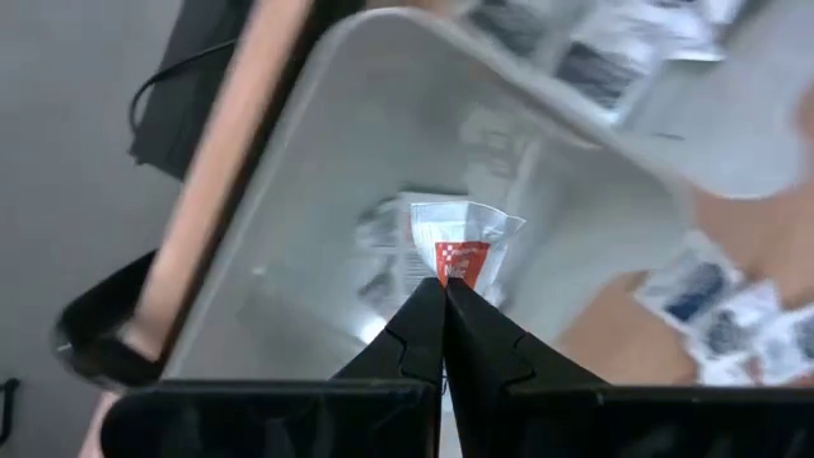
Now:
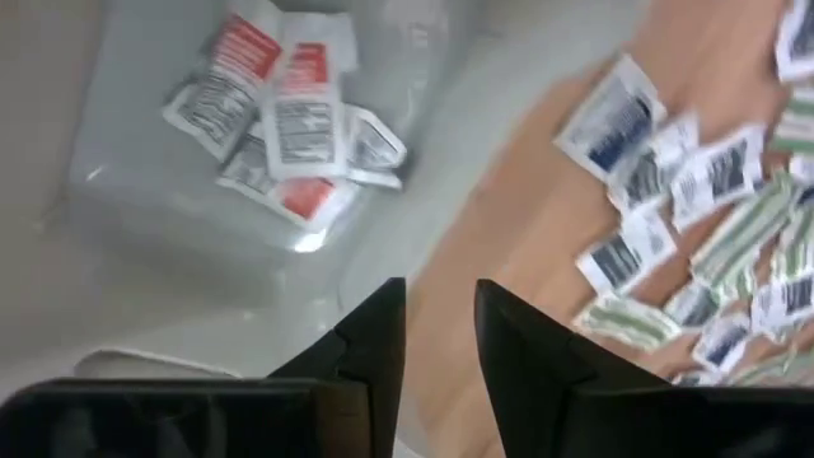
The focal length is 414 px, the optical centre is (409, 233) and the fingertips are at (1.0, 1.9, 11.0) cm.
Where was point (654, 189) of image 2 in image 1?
[735, 346]
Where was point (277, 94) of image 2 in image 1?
[411, 248]
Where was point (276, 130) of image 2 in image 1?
[405, 271]
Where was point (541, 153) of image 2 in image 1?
[618, 303]
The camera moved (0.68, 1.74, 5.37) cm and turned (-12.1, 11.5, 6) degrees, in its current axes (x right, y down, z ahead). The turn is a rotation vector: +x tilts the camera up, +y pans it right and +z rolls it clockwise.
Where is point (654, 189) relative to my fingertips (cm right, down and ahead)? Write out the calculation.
In image 1: (735, 346)
Lens distortion: small
With the camera's turn undone = (735, 346) rotated by (12.1, -11.5, -6) degrees = (616, 222)
Parallax in x = 616 − 654 = -38 px
Pixels from centre = 616 − 409 = 207 px
Depth = (focal length × move right − pixels from centre × move ahead) / parallax = (414 × 0.68 − 207 × 5.37) / (-38) = (281.52 − 1111.59) / (-38) = -830.07 / (-38) = 21.8 cm
Right of the camera = (x − centre x) × depth / focal length = (654 − 409) × 21.8 / 414 = 12.9 cm
Down from the camera = (y − centre y) × depth / focal length = (189 − 233) × 21.8 / 414 = -2.3 cm
From the fingertips = (right, down, depth) − fingertips = (12.9, -2.3, 21.8) − (1.0, 1.9, 11.0) = (11.9, -4.2, 10.8) cm
Between the fingers? no
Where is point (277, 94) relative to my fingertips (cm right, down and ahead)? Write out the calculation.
In image 1: (411, 248)
Lens distortion: small
With the camera's turn undone = (411, 248) rotated by (12.1, -11.5, -6) degrees = (323, 163)
Parallax in y = 163 − 94 = 69 px
Pixels from centre = 163 − 233 = -70 px
Depth = (focal length × move down − pixels from centre × move ahead) / parallax = (414 × 1.74 − (-70) × 5.37) / 69 = (720.36 − (-375.9)) / 69 = 1096.26 / 69 = 15.9 cm
Right of the camera = (x − centre x) × depth / focal length = (277 − 409) × 15.9 / 414 = -5.1 cm
Down from the camera = (y − centre y) × depth / focal length = (94 − 233) × 15.9 / 414 = -5.3 cm
From the fingertips = (right, down, depth) − fingertips = (-5.1, -5.3, 15.9) − (1.0, 1.9, 11.0) = (-6.1, -7.2, 4.9) cm
Between the fingers? no
